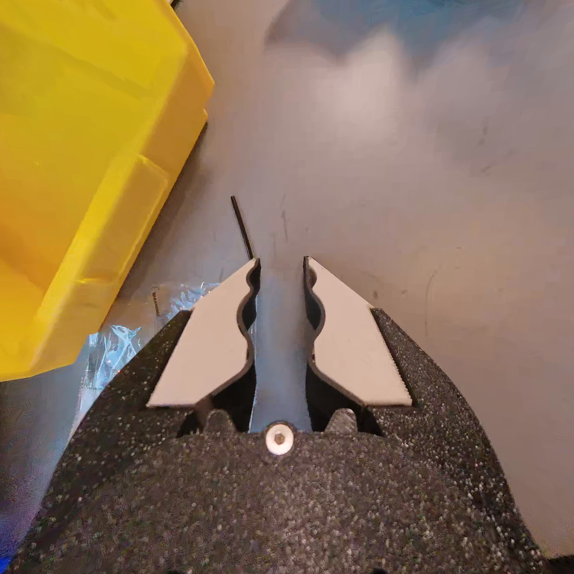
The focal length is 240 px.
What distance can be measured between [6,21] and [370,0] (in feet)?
1.01

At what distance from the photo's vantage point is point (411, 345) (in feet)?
0.26

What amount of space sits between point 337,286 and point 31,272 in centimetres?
25.9

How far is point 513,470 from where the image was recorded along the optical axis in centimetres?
12.8

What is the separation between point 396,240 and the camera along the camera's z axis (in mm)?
146

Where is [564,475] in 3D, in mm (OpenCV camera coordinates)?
(143, 97, 123)

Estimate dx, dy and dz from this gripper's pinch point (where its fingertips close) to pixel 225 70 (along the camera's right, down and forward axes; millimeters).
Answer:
(-45, -144, 23)

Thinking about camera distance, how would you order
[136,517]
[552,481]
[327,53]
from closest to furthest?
1. [136,517]
2. [552,481]
3. [327,53]

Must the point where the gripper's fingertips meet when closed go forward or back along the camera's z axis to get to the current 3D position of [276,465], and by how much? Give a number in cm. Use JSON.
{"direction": "back", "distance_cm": 10.4}

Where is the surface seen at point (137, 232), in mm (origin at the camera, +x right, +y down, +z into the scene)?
(-93, -34, 151)

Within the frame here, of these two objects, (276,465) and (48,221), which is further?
(48,221)

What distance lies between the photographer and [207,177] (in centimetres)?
17.6

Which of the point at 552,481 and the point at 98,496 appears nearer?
the point at 98,496

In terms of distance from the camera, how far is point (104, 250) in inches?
5.46

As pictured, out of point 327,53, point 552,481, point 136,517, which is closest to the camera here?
point 136,517

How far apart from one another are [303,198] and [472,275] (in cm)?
11.0

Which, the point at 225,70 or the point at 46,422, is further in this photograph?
the point at 46,422

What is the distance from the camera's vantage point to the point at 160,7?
0.357 feet

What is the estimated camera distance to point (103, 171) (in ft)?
0.63

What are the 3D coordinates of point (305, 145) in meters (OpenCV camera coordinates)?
(0.012, -0.095, 0.161)

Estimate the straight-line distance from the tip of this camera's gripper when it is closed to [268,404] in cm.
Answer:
9.3

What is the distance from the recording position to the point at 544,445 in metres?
0.13

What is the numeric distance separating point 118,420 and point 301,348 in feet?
0.36

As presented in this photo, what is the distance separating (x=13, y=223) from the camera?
21.2 cm

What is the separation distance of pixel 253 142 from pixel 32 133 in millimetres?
207

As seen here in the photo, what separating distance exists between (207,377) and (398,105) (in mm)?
183

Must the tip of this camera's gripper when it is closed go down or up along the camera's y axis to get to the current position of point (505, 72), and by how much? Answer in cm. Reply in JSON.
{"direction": "up", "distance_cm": 10.7}
